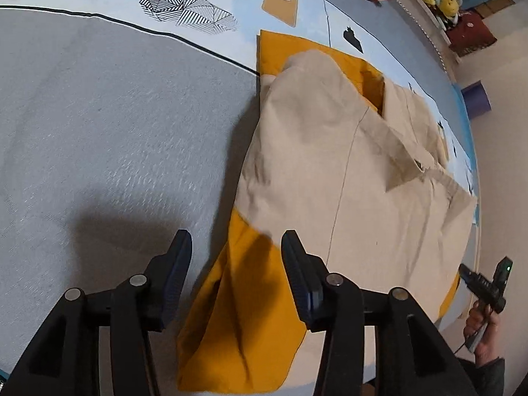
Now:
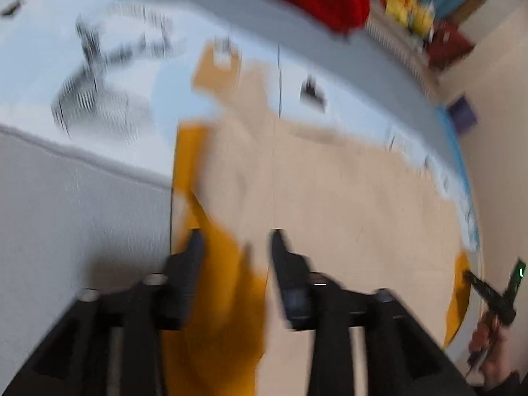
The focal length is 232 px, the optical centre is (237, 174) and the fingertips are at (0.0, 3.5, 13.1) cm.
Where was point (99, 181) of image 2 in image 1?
[192, 56]
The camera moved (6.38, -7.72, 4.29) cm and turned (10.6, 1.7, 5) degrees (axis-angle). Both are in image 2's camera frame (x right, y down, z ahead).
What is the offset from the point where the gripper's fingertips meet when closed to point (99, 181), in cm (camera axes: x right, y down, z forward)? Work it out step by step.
Same point in image 1: (192, 56)
Lens distortion: too large to triangulate
Depth ≈ 17.8 cm
Right of the camera ≈ -12.2 cm
Down from the camera ≈ 0.6 cm
From the fingertips = (right, down, depth) - fingertips = (-12.2, 0.6, 17.8) - (0.0, 3.5, 13.1) = (-12.2, -2.9, 4.7) cm
If I closed now, would that point be between the fingertips? no
